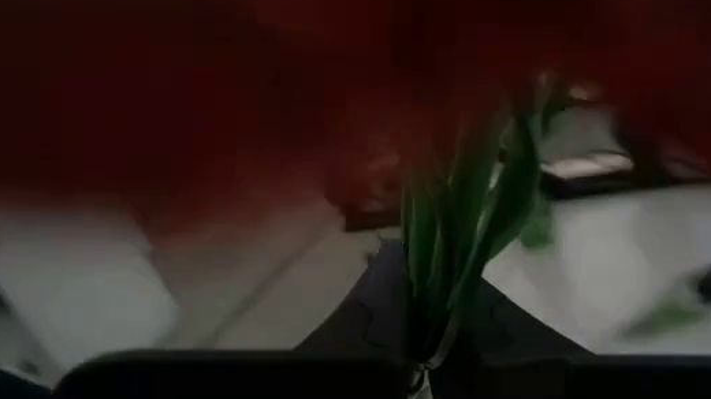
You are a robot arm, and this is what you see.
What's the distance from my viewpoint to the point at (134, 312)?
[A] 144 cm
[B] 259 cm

B

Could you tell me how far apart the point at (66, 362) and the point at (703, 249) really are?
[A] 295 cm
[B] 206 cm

A

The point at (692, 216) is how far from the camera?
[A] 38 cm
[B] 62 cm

B

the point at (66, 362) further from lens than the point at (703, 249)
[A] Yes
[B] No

A

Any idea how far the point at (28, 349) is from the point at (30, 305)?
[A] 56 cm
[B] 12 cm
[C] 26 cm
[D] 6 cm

A

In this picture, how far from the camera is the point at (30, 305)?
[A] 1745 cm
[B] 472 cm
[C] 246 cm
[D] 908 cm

C

